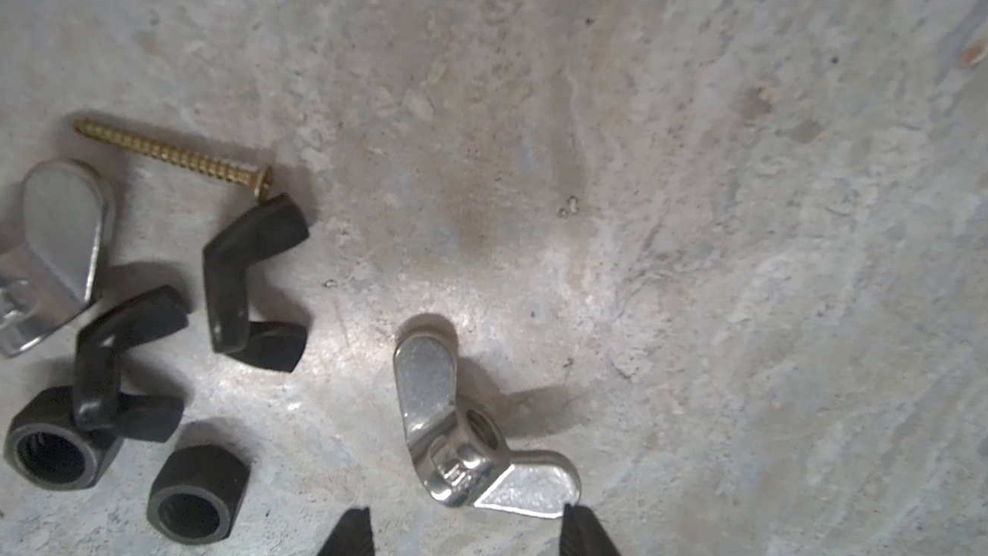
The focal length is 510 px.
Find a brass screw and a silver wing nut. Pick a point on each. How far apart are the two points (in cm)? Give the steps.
Brass screw: pixel (174, 160), depth ≈ 10.0 cm
Silver wing nut: pixel (472, 433), depth ≈ 11.9 cm
Offset in the image plane ≈ 8.2 cm
Depth offset = 11.9 − 10.0 = 1.9 cm
Straight-line distance = √(offset in the image plane² + depth offset²) = √(8.2² + 1.9²) = 8.4 cm
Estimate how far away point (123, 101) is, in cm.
10.0
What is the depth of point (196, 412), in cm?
13.0
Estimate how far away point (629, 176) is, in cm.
11.0
